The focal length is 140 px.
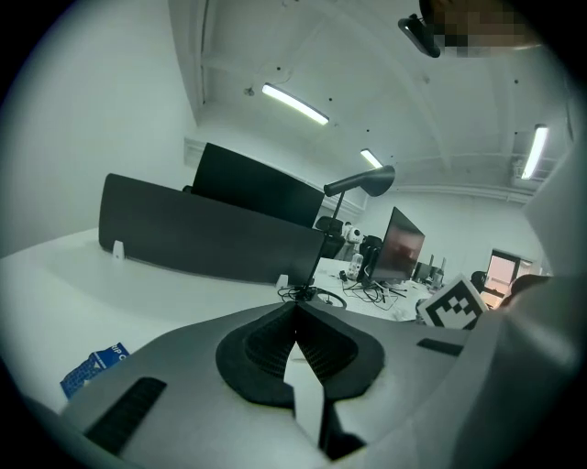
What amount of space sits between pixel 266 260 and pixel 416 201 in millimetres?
4374

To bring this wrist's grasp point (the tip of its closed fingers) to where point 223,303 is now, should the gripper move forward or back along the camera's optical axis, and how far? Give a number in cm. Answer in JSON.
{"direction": "forward", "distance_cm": 20.9}

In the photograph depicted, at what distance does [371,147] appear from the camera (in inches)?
113.00

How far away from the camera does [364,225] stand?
414.3cm

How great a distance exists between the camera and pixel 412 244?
2.349 ft

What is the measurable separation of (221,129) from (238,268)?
350.2 centimetres

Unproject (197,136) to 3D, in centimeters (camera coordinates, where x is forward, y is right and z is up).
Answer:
(229.5, -214.9, 215.8)

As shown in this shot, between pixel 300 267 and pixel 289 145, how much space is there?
3478 millimetres

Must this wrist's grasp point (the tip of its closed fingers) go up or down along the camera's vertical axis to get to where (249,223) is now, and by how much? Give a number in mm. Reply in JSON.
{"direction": "up", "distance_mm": 86}

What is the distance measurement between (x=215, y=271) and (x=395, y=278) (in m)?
0.933

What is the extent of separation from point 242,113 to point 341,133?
7.837 ft

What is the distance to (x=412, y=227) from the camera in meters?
0.669

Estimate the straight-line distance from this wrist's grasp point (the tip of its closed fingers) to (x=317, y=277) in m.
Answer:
0.691

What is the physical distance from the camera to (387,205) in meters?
3.680

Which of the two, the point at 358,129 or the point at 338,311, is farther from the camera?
the point at 358,129

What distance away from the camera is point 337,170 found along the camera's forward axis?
373.0 centimetres

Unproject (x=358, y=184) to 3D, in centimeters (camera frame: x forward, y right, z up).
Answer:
(46.0, 22.8, 17.8)

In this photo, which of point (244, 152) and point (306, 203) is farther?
point (244, 152)

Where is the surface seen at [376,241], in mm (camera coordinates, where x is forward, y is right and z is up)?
(2157, 1387, -136)

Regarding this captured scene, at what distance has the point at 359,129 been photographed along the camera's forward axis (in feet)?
8.077

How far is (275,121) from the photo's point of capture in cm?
284.3

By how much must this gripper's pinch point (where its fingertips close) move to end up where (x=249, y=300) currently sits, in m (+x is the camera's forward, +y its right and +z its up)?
(0.265, -0.142, -0.147)

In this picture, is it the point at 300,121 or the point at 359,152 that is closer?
the point at 300,121

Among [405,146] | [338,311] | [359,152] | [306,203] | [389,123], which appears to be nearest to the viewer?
[338,311]

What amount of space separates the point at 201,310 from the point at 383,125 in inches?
143.35

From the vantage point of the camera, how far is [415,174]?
299.6 centimetres

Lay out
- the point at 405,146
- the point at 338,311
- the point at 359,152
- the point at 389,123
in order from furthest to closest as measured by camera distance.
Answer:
the point at 359,152, the point at 405,146, the point at 389,123, the point at 338,311
